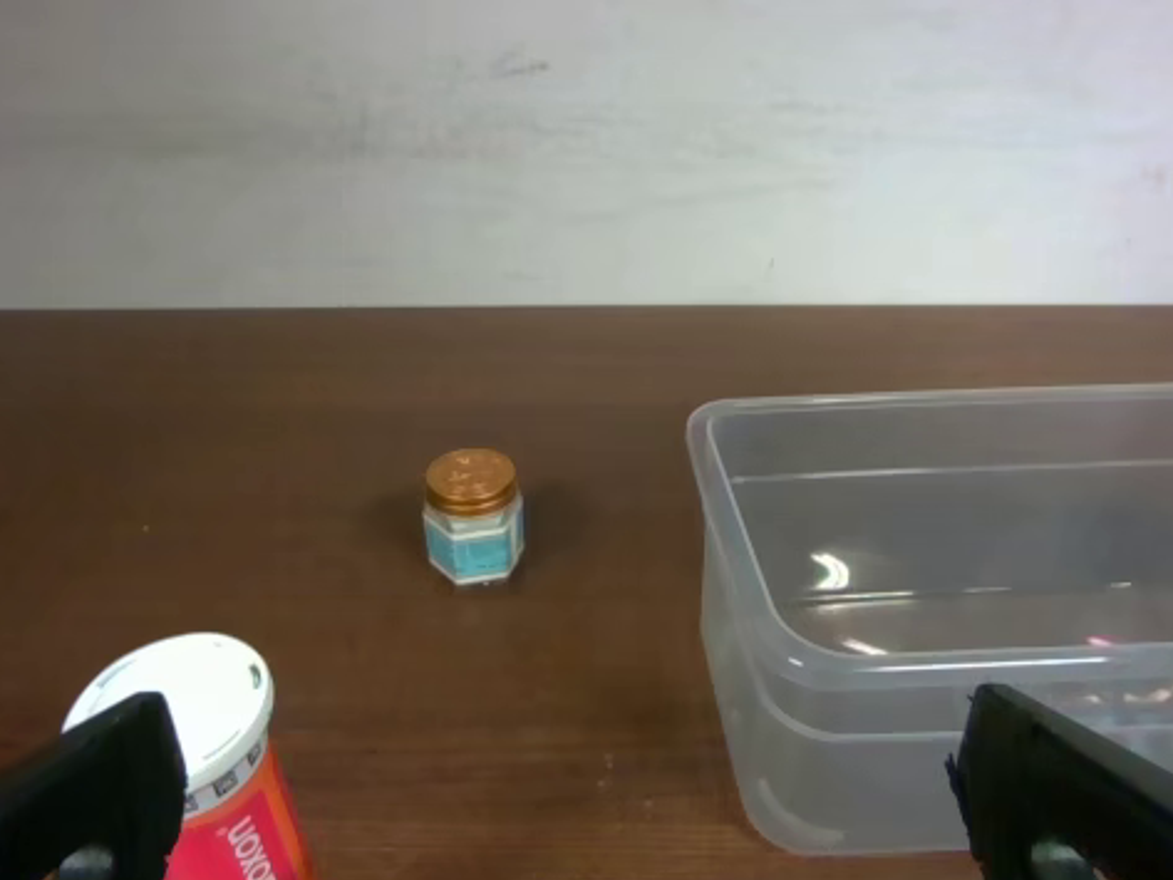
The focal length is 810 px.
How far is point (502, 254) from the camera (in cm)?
59.8
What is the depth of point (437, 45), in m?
0.524
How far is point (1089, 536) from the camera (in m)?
0.338
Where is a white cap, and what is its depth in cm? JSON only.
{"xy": [204, 668], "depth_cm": 16.3}
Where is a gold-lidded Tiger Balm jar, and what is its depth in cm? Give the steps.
Location: (472, 519)
Edges: (473, 449), (473, 583)
Size in pixels = 583 - 449 = 134 px
True size ≈ 5.9 cm
Depth = focal length · true size / size in pixels = 810 · 5.9 / 134 = 35.7 cm
